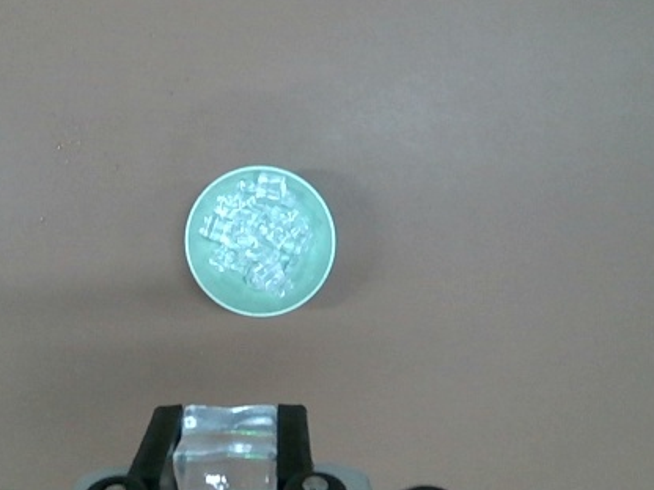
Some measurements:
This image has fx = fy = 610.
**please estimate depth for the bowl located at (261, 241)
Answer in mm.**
~564mm

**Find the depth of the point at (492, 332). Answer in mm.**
~603mm

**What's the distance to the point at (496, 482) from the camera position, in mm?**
~621mm

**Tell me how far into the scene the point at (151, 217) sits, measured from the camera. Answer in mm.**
~587mm

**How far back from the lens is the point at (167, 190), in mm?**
~584mm

